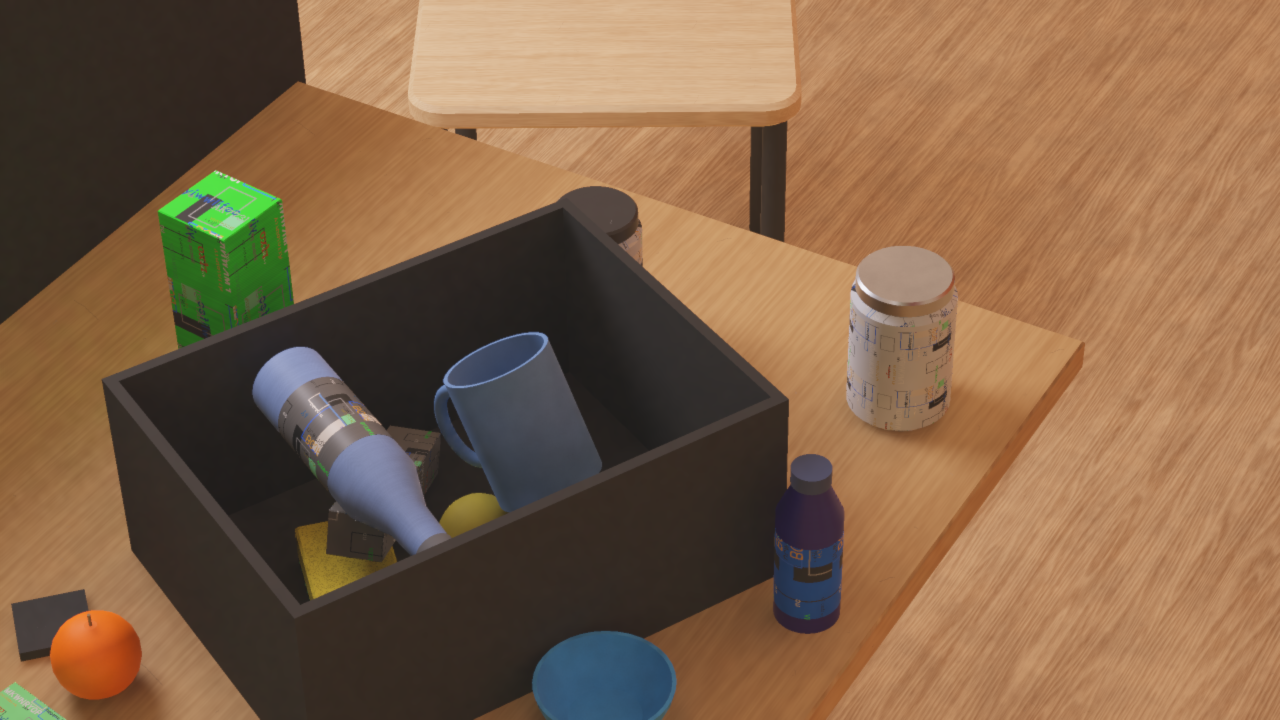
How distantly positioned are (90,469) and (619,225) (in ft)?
1.519

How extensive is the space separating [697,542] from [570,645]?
0.120 metres

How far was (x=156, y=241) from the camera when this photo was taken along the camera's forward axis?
243.5 centimetres

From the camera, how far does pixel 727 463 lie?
1.990 meters

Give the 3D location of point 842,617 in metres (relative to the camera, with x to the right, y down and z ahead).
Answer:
(0.150, 0.191, 2.059)

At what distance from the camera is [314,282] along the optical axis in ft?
7.828

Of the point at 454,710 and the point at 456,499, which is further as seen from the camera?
the point at 456,499

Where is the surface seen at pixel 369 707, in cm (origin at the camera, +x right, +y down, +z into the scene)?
(-18.6, 24.0, 191.2)

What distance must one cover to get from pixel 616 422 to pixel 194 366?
14.26 inches

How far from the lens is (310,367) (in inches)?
80.01

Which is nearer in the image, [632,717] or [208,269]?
[632,717]

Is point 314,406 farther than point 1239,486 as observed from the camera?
No

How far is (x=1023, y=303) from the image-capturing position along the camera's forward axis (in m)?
3.528

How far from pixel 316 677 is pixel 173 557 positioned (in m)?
0.215

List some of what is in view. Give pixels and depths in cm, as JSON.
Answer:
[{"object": "jar", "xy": [901, 338], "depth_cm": 215.6}]

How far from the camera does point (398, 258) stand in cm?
241.1

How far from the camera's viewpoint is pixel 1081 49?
398.7cm

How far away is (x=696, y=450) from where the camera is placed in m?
1.963
